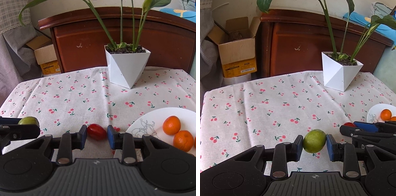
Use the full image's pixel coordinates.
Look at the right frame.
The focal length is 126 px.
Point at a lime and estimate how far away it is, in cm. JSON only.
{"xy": [314, 140], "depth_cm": 14.0}
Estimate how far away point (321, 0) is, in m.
0.507
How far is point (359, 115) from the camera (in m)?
0.279
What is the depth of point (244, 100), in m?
0.231
